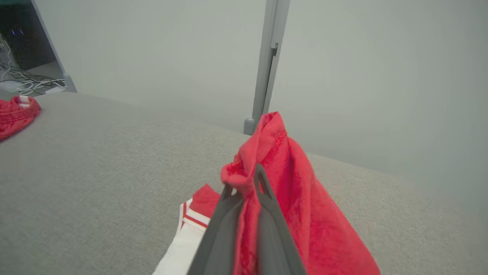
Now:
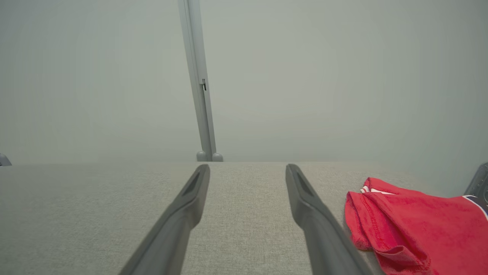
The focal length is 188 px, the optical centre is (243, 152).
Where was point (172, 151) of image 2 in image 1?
[222, 111]
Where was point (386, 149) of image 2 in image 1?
[450, 173]
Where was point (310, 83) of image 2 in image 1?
[398, 78]
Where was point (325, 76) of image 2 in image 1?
[418, 74]
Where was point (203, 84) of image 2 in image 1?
[274, 48]
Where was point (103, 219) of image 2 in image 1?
[174, 184]
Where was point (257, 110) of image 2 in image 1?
[324, 92]
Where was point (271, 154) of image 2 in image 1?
[321, 141]
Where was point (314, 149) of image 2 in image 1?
[370, 149]
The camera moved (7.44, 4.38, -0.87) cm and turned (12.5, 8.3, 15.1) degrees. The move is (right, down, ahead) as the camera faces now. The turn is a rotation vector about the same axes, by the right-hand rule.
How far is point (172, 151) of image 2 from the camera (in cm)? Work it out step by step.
Same point in image 1: (222, 111)
Lens distortion: small
Corrected for the turn = (222, 111) rotated by (-12.5, -8.3, -15.1) degrees = (190, 162)
Parallax in x = 190 - 172 = 18 px
Pixels from centre = 190 - 243 = -53 px
Depth = (focal length * move right - pixels from centre * move ahead) / parallax = (188 * 7.44 - (-53) * (-0.87)) / 18 = (1398.72 - 46.11) / 18 = 1352.61 / 18 = 75.1 cm
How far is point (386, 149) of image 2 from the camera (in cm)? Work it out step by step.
Same point in image 1: (450, 173)
Lens distortion: too large to triangulate
Depth by eye ~ 66.1 cm
